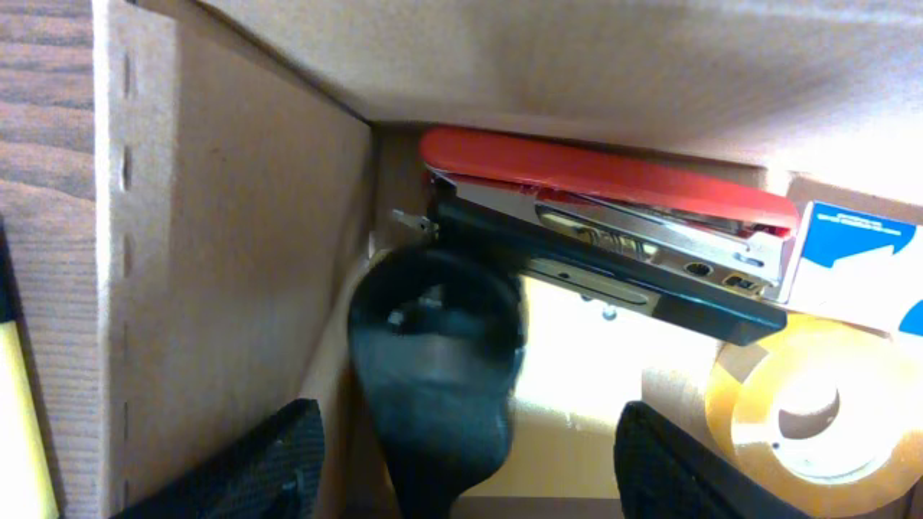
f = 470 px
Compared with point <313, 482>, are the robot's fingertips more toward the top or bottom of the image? top
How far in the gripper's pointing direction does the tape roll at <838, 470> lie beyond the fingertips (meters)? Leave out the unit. 0.024
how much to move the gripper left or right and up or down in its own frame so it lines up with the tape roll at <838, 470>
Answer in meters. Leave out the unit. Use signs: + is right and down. (0.110, 0.043)
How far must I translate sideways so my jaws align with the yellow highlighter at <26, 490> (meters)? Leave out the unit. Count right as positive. -0.151
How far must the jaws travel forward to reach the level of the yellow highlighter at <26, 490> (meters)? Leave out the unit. 0.038
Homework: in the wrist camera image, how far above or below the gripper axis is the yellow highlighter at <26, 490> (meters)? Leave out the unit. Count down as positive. 0.070
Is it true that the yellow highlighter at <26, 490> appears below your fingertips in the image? yes
